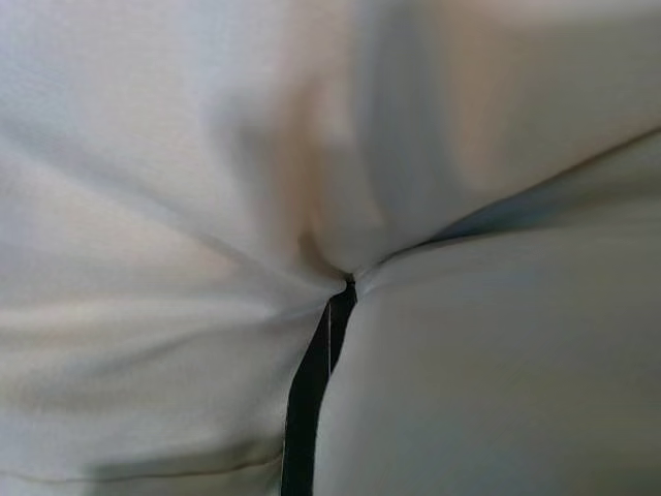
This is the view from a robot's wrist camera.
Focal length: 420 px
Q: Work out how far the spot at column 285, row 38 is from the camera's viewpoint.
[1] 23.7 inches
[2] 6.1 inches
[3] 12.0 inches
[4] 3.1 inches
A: 4
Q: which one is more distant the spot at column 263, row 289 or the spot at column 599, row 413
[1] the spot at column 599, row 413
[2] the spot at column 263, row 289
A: 2
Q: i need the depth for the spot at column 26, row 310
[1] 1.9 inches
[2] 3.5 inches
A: 2
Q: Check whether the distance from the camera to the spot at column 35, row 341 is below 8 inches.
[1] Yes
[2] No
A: 1
